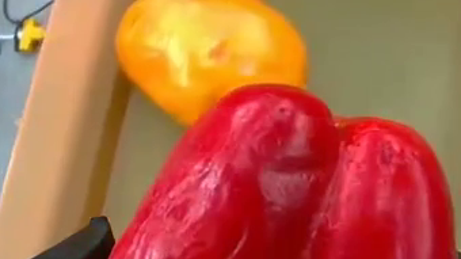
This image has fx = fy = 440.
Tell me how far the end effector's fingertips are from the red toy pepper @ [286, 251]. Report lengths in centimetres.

3.9 cm

